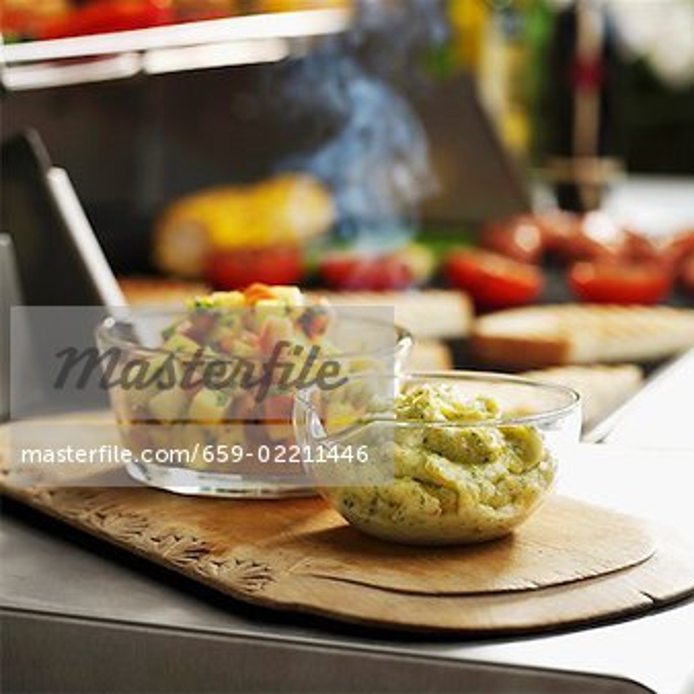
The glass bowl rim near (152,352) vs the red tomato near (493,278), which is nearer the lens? glass bowl rim
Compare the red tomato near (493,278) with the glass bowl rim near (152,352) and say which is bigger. glass bowl rim
